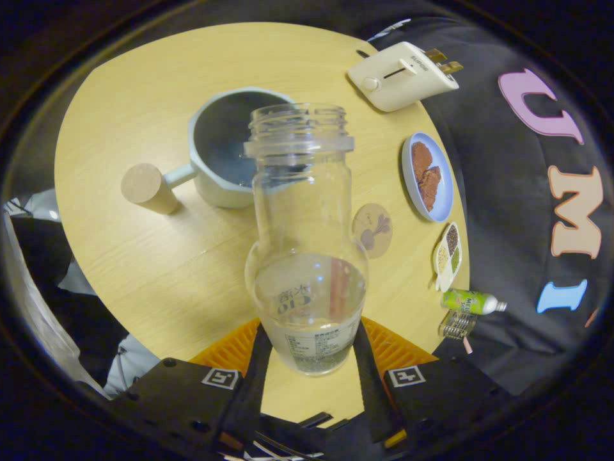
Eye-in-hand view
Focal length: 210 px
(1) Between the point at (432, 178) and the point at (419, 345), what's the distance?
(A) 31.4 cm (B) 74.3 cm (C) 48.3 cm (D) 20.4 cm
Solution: C
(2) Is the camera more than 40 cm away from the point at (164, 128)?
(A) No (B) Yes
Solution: A
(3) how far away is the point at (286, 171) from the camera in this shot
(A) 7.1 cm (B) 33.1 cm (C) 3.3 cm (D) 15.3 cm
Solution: A
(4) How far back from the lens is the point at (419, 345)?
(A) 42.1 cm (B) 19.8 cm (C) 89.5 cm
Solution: A
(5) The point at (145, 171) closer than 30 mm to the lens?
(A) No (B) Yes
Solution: A
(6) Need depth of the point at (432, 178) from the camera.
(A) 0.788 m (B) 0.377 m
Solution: B
